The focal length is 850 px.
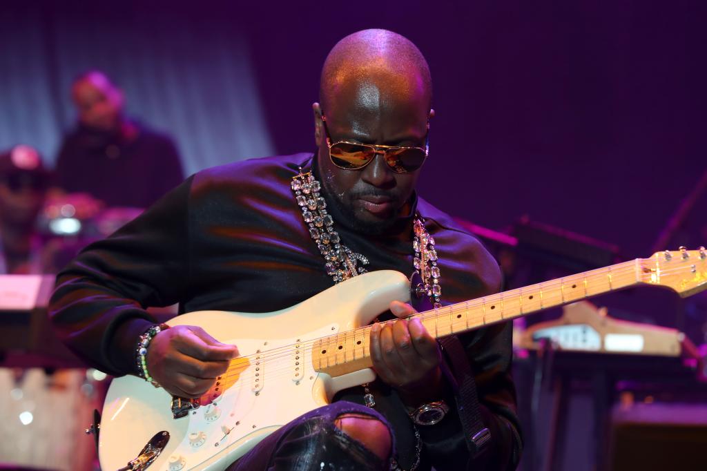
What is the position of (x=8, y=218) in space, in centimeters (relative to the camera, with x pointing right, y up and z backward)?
(-246, 12, -605)

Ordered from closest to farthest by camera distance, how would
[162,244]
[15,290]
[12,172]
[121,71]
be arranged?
[162,244] → [15,290] → [12,172] → [121,71]

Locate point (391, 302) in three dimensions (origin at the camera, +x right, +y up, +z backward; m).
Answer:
(0.12, -0.21, -2.59)

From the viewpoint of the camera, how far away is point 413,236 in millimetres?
2988

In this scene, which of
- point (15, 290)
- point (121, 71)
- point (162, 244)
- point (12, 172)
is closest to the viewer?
point (162, 244)

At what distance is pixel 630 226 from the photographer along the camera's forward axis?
6449 millimetres

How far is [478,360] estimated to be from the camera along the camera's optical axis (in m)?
2.87

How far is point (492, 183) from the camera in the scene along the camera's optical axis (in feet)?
21.9

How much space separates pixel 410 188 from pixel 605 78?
408 centimetres

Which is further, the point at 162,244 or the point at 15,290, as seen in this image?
the point at 15,290

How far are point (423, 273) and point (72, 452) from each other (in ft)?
8.61

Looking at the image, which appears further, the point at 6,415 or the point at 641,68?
the point at 641,68

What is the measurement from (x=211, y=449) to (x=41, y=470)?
217cm

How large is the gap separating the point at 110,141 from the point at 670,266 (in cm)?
539

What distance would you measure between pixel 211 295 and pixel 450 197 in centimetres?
392

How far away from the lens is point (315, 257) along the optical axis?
114 inches

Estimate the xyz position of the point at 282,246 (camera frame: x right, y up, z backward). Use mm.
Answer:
(-246, -37, -2910)

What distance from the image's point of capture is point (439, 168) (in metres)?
6.61

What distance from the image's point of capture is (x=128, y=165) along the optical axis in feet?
21.9

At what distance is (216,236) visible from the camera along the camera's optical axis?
2.93 meters

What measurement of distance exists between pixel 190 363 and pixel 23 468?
2.07 m

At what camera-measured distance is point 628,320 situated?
4.64m

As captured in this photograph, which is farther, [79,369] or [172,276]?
[79,369]
